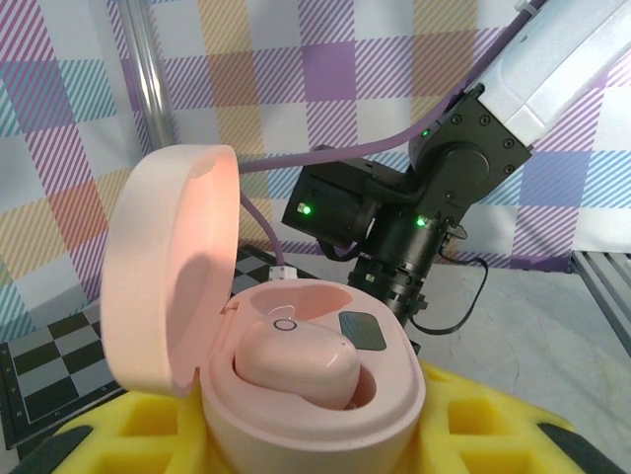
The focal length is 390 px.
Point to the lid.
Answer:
[168,277]

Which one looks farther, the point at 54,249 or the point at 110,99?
the point at 110,99

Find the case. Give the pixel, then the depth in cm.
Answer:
(315, 415), 5.5 cm

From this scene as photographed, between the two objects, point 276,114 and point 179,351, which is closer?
point 179,351

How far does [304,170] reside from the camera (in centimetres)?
29.0

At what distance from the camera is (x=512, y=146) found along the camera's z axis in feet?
0.810

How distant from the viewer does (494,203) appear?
0.636 meters

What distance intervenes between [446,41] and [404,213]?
40.8 cm

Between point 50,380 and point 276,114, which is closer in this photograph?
point 50,380

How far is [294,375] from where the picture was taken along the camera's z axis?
61 mm

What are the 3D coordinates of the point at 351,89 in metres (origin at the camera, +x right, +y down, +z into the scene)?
(0.068, -0.244, 0.633)

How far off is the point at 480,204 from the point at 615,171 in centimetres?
18.9

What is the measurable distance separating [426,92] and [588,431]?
481mm

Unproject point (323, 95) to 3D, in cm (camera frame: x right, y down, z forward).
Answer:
(2.3, -24.0, 64.9)

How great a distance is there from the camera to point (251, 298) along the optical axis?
90 millimetres

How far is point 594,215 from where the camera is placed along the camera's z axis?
599mm

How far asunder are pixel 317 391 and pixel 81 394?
0.392 m

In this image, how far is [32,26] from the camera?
0.518 metres

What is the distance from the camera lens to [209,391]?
0.204 ft
